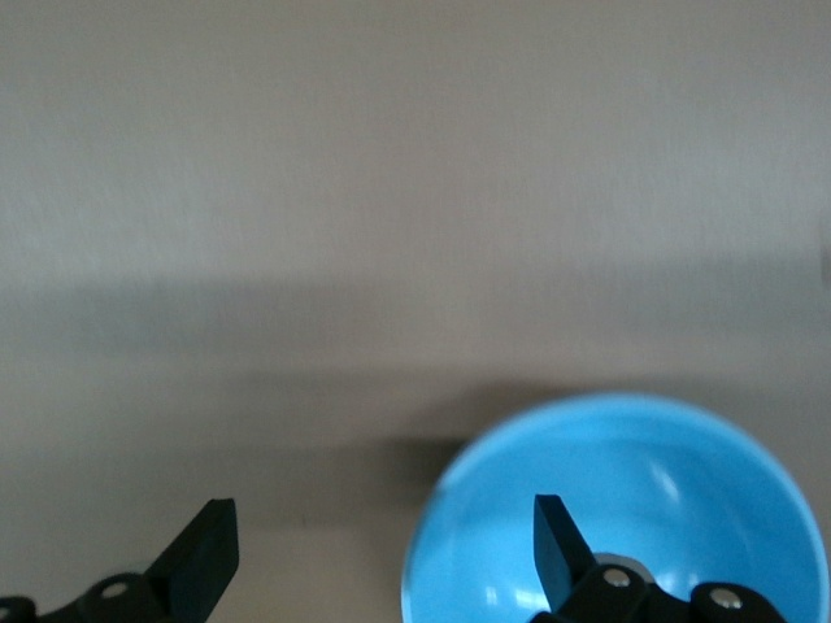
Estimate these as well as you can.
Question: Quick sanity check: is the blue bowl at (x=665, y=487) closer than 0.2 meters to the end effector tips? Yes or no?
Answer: Yes.

